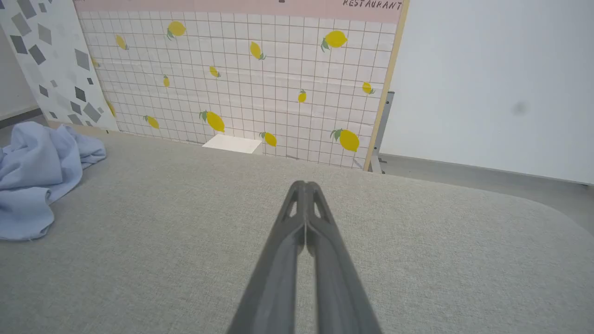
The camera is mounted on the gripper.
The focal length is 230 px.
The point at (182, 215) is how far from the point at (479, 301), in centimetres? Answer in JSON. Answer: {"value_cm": 34.9}
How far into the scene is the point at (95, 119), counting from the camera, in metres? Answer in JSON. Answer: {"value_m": 1.087}
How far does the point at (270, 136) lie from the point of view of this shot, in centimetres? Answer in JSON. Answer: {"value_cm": 92.0}
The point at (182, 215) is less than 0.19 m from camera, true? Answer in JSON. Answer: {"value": false}
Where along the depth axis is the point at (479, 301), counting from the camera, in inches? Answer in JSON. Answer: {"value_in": 8.8}
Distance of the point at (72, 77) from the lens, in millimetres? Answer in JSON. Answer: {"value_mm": 982}
